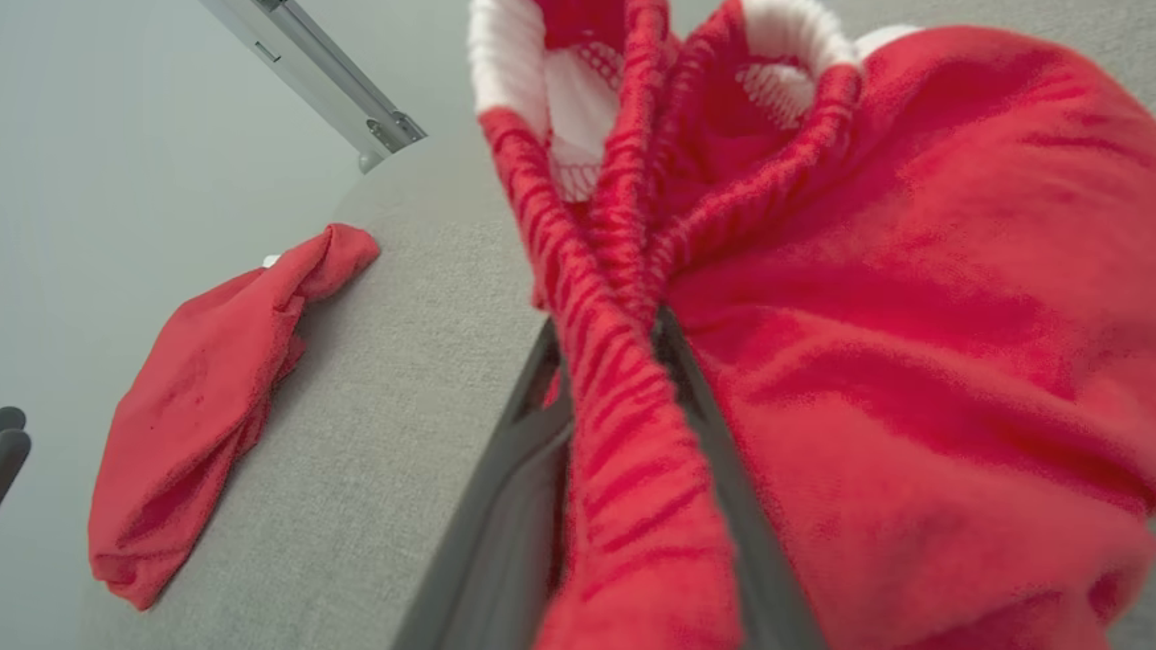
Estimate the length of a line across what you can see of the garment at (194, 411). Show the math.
Real size ≈ 21.8 cm
Endpoints: (93, 572), (299, 245)
Apparent size = √((299 - 93)² + (572 - 245)²) = 386 px
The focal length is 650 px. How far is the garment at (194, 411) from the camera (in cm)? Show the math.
Distance from the camera = focal length · real size / apparent size = 650 · 21.8 / 386 = 36.7 cm
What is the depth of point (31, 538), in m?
0.720
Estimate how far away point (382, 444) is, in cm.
32.0
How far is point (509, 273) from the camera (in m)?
0.350
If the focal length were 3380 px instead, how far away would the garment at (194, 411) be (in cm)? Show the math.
Distance from the camera = focal length · real size / apparent size = 3380 · 21.8 / 386 = 190.9 cm
